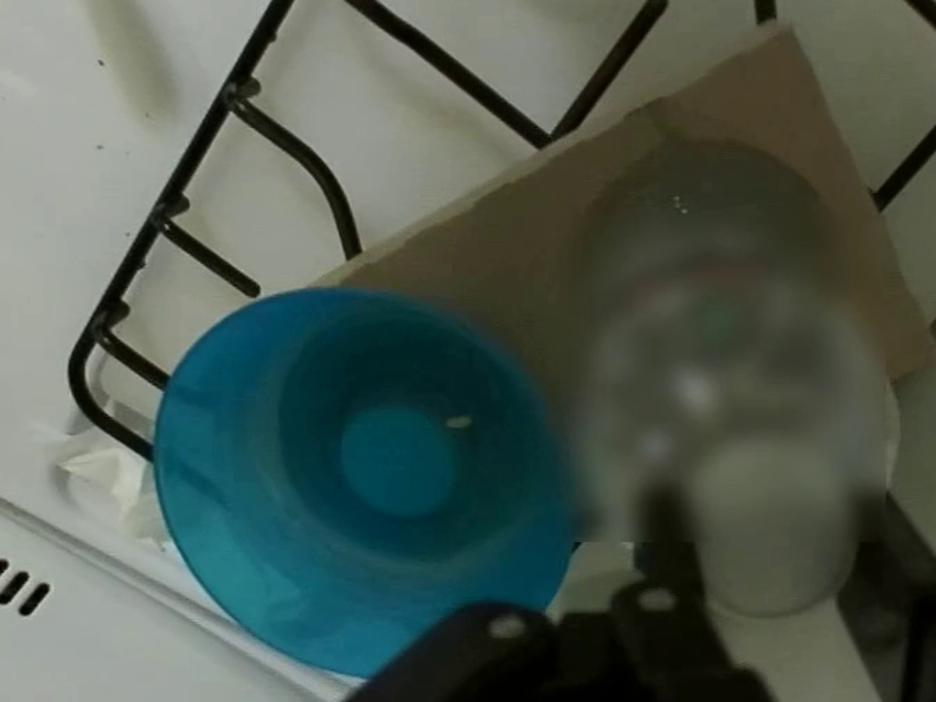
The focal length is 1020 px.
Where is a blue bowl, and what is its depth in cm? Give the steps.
Position in the image: (360, 471)
Opposite edges: (175, 542), (540, 398)
Size in the image = sqrt((540 - 175)^2 + (542 - 398)^2) = 392 px
Actual size ≈ 11.6 cm
Distance = focal length * actual size / size in the image = 1020 * 11.6 / 392 = 30.2 cm
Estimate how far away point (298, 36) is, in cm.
39.6
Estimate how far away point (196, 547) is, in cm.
30.4
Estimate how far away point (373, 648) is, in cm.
32.1
